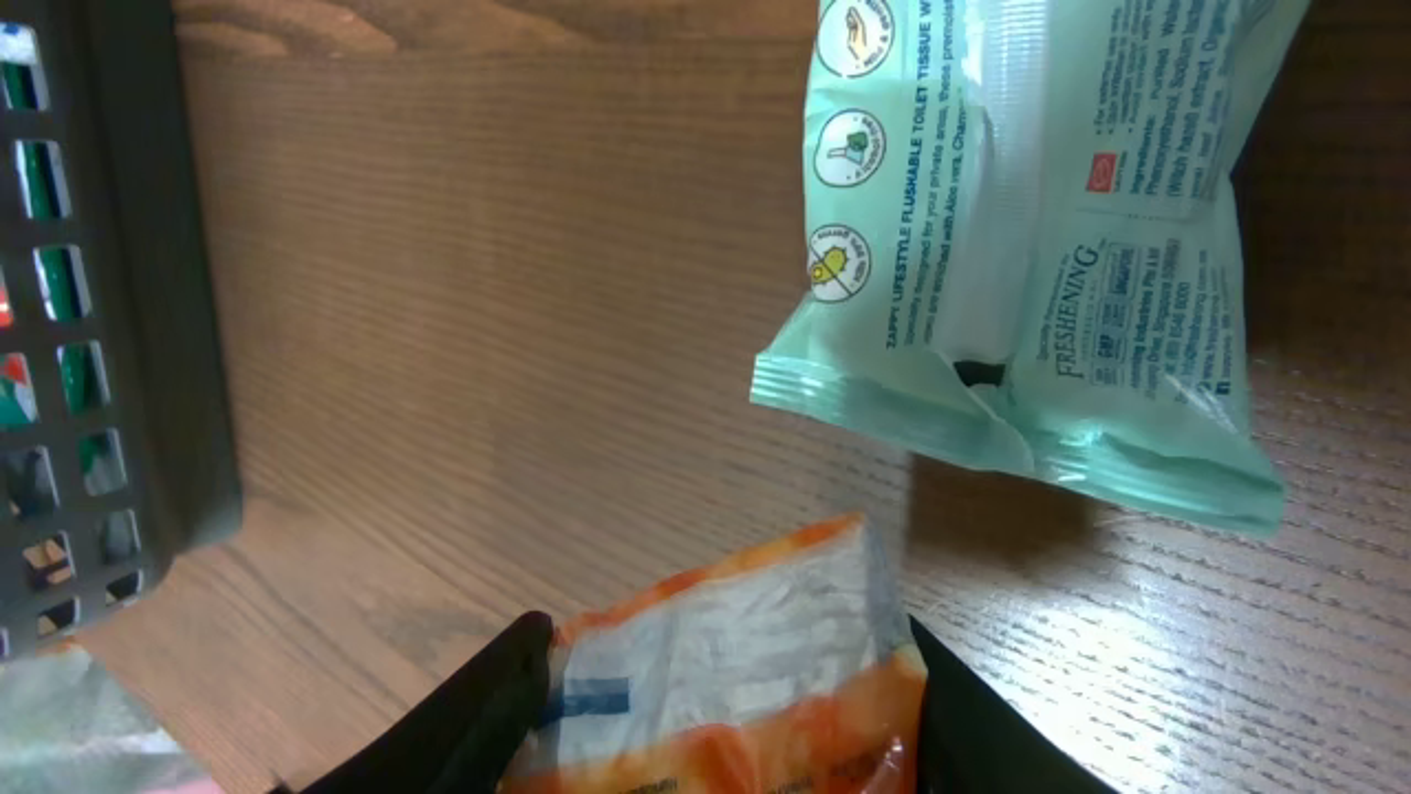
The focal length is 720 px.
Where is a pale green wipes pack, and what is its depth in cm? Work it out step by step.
Position in the image: (1010, 334)
Edges: (808, 242), (1242, 263)
Size in pixels = √((1242 - 808)² + (263 - 242)²) = 435 px
True size ≈ 6.1 cm
Depth = focal length · true size / size in pixels = 720 · 6.1 / 435 = 10.1 cm
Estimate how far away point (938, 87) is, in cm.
10.7
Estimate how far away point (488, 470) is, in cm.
23.0
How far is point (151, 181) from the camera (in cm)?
26.6
